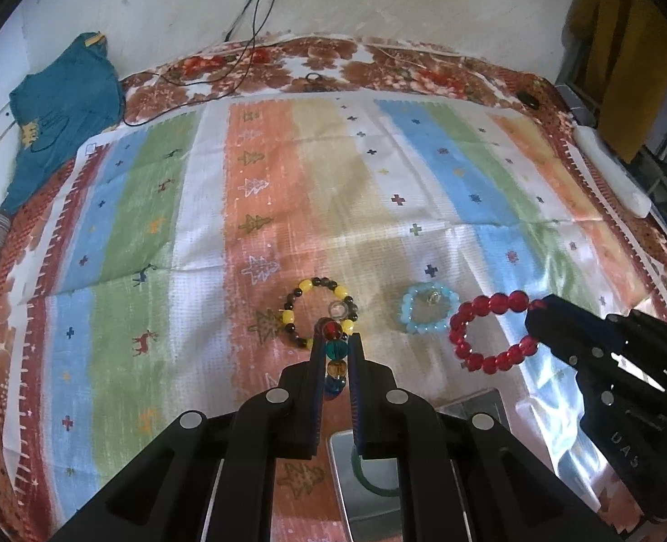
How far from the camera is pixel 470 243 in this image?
0.335 m

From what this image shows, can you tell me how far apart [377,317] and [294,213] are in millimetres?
165

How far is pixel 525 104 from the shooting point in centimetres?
66.4

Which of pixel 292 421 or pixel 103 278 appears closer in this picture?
pixel 292 421

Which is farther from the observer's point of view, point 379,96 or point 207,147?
point 379,96

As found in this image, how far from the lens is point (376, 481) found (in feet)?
0.632

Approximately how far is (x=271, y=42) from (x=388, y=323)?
85.0cm

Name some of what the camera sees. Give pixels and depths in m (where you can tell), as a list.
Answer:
- pale blue bracelet (429, 310)
- multicoloured bead bracelet (336, 349)
- mirrored lid (367, 489): 0.188 m
- yellow-and-black bracelet (320, 310)
- teal garment (64, 113)
- full ring (490, 330)

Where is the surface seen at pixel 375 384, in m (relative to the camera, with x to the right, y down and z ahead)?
(0.014, 0.037, 0.085)

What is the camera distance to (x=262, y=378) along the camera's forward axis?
0.237 meters

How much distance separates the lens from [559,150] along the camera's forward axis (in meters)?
0.563

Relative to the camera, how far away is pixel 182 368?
23.0cm

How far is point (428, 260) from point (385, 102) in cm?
43.2

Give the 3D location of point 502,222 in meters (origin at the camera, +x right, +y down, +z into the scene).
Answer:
(0.262, -0.076, 0.371)

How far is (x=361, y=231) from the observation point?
0.334m

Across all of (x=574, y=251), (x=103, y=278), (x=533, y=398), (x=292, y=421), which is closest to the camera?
(x=292, y=421)

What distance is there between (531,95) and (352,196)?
939mm

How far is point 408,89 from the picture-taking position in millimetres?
610
